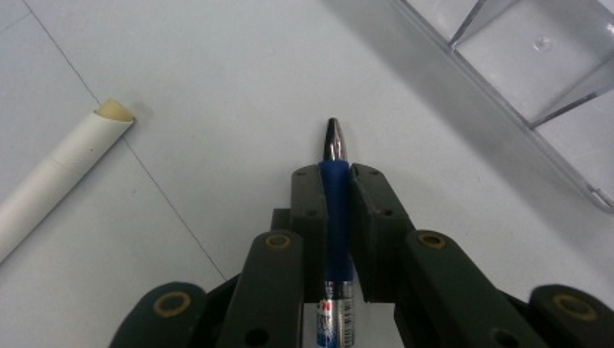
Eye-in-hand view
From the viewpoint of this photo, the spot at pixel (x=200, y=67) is 4.9 in away.
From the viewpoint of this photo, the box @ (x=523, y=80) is 4.7 in away.
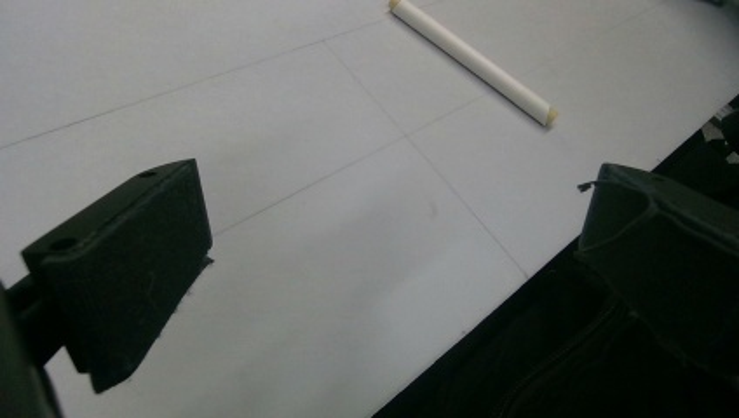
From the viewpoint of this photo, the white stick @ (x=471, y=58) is 10.6 in away.
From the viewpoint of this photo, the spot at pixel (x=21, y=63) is 8.1 in away.
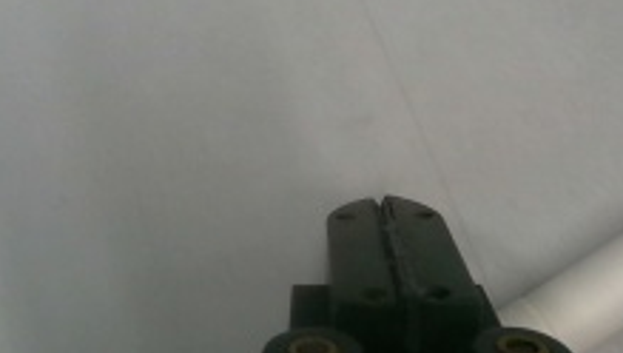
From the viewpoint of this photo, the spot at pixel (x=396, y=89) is 4.8 in away.
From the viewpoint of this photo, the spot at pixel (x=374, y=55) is 4.9 in away.
